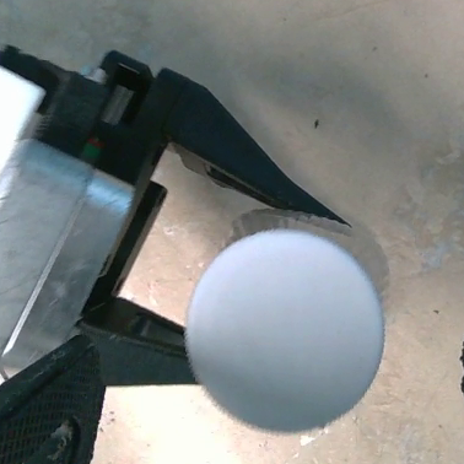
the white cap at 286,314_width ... 1.6 inches
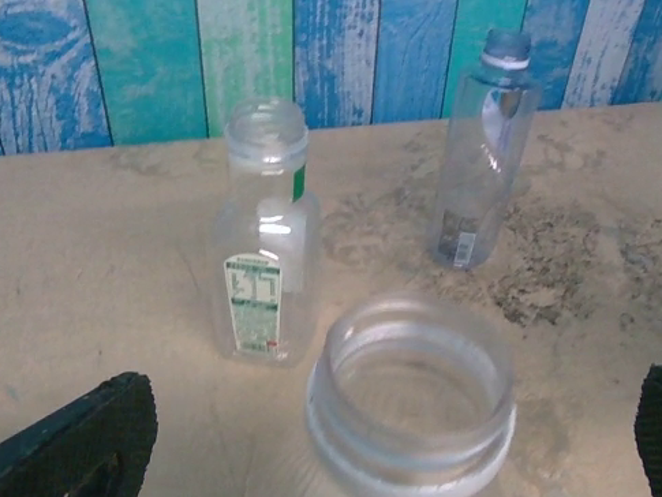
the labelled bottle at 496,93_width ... 2.2 inches
